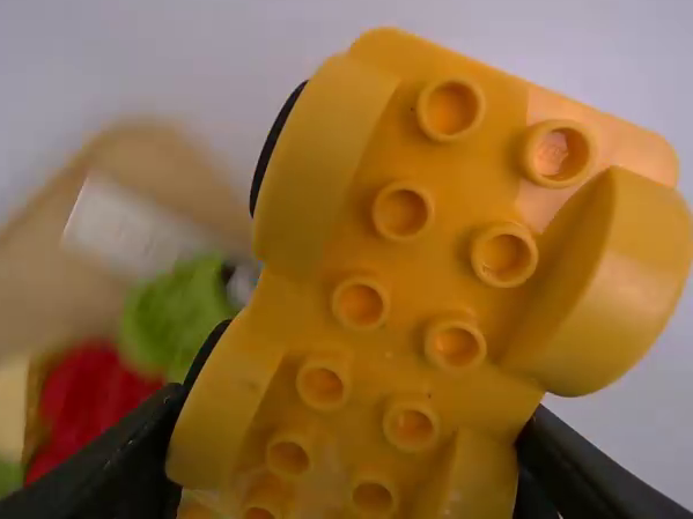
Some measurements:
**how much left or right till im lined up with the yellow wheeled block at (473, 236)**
Right by 20 mm

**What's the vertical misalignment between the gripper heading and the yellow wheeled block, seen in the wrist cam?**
Up by 44 mm

